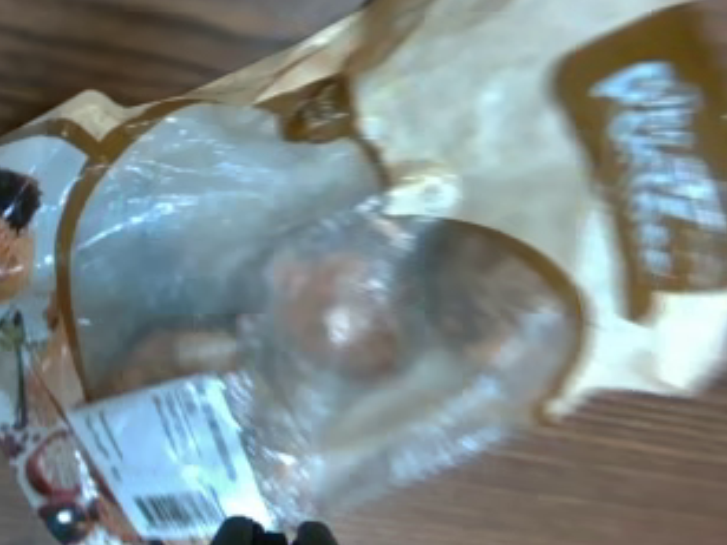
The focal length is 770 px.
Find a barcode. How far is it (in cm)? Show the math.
Pixel: (187, 513)
Edge pixels: (142, 513), (223, 513)
Apparent size = 223 - 142 = 81 px
Real size ≈ 2.2 cm
Depth = focal length · real size / apparent size = 770 · 2.2 / 81 = 20.9 cm
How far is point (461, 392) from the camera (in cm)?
18.8
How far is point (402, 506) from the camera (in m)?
0.245
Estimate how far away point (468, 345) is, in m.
0.187
